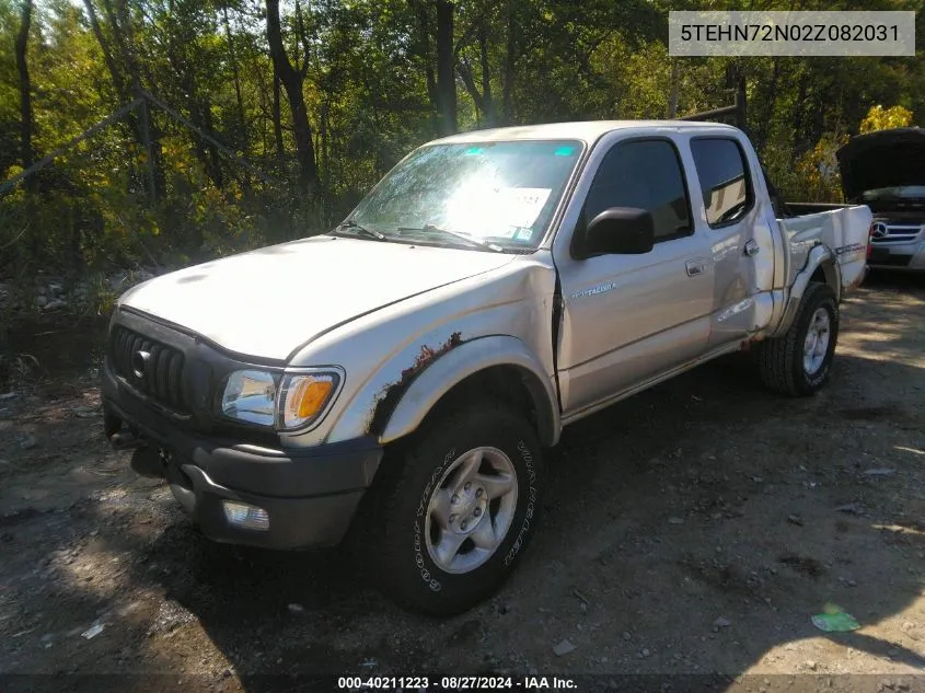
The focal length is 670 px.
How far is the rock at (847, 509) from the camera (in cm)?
339.5
